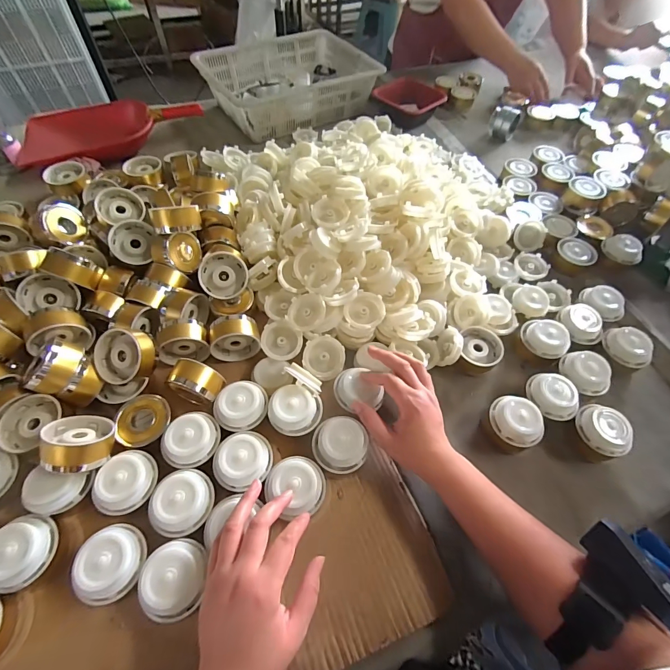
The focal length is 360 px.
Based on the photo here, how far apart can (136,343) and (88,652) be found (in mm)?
304

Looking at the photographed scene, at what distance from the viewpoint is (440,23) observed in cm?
103.8

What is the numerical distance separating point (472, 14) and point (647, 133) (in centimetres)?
53.1

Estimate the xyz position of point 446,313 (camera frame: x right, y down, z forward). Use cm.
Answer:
(16.9, -3.2, 55.1)

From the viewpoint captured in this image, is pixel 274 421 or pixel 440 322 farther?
pixel 440 322

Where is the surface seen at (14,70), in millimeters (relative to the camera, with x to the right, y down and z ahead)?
(-1458, -1202, 1651)

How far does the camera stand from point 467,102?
3.087 ft

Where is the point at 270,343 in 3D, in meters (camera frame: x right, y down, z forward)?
(-0.090, 0.012, 0.513)

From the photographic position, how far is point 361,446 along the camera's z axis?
16.48 inches

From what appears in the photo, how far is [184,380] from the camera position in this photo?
443 mm

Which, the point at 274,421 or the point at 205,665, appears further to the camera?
the point at 274,421

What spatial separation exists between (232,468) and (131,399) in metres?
0.16

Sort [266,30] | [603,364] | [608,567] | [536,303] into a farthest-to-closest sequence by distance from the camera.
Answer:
1. [266,30]
2. [536,303]
3. [603,364]
4. [608,567]

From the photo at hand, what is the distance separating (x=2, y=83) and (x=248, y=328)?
89.97 inches

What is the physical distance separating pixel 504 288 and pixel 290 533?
1.646 feet

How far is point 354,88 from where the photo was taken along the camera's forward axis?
2.824ft

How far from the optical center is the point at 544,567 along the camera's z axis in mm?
330

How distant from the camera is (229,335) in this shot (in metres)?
0.49

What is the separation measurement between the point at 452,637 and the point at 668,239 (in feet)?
2.26

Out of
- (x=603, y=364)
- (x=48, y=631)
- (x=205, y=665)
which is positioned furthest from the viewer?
(x=603, y=364)

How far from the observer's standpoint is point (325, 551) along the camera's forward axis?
40.2 cm

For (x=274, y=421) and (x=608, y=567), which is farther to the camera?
(x=274, y=421)

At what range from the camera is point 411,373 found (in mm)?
434
